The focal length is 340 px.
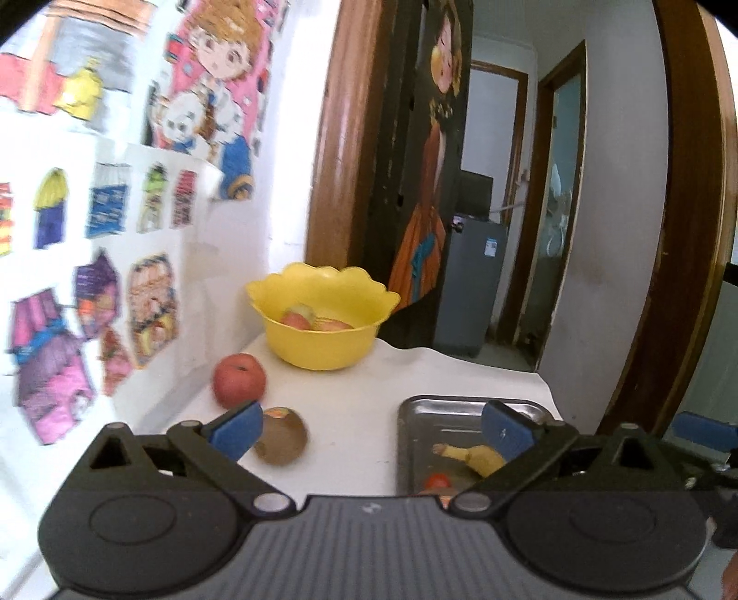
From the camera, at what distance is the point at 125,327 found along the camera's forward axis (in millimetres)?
249

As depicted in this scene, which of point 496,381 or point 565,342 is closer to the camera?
point 496,381

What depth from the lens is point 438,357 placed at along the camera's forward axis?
1.892 ft

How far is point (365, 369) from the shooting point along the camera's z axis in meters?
0.51

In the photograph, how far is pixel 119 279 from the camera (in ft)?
0.77

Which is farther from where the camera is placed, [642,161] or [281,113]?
[642,161]

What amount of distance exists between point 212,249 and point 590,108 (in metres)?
1.74

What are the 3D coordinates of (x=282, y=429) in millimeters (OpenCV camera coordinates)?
(-84, 101, 296)

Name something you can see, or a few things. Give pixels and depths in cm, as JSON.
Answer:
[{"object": "yellow bowl", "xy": [323, 342], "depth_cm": 42.9}, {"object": "kiwi", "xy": [282, 436], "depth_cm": 29.3}, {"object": "steel tray", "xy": [461, 406], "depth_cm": 41.3}, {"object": "white table", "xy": [360, 416], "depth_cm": 40.2}, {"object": "cherry tomato", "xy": [437, 481], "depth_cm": 28.3}, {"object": "banana", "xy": [475, 455], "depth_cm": 31.6}]

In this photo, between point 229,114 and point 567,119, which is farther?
point 567,119

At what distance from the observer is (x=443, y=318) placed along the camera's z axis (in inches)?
74.83

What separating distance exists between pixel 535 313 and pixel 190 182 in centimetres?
238.9

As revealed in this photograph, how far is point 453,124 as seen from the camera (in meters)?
1.15

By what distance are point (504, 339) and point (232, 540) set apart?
2.57 m

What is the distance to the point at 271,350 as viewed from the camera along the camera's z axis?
515mm

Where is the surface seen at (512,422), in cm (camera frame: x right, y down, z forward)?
(4.8, 3.5, 10.7)

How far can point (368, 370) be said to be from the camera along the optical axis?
50.9cm

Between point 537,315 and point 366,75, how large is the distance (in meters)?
2.18
